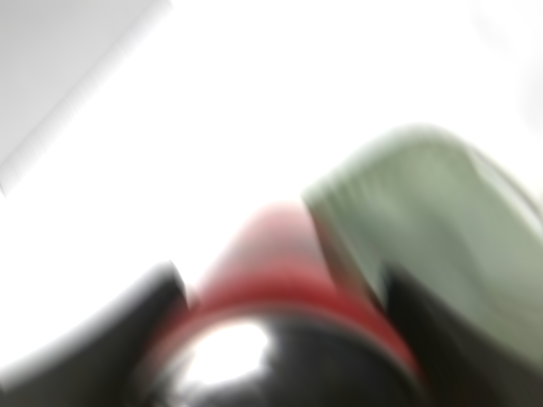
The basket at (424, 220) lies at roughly 314 millimeters from the camera.
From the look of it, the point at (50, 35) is 373 millimeters from the camera.
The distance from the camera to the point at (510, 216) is 307 millimeters.
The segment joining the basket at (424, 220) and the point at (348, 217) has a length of 56 millimeters.
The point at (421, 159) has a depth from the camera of 317 millimeters.
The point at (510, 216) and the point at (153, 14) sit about 335 millimeters from each other.
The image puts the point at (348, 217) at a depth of 321 millimeters.
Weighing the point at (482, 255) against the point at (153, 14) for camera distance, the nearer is the point at (482, 255).
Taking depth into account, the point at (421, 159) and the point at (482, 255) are 82 millimeters apart.
